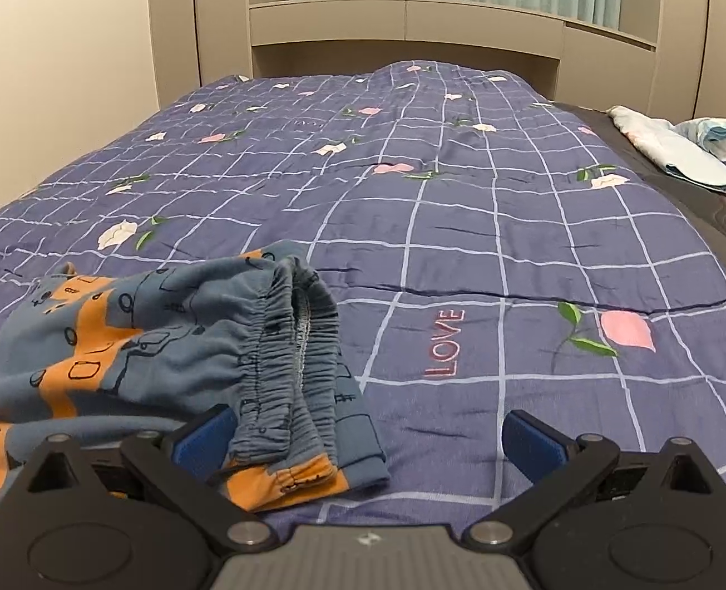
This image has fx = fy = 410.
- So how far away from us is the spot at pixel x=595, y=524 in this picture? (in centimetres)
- About 5.0 cm.
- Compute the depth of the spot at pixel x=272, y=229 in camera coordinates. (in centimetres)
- About 33.8 cm.
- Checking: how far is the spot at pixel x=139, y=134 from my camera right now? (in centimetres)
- About 71.4 cm.
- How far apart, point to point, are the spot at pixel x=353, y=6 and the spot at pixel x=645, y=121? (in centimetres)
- About 123.7 cm.
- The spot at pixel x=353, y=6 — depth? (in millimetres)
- About 1440 mm.
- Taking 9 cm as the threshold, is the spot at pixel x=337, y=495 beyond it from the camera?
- Yep.
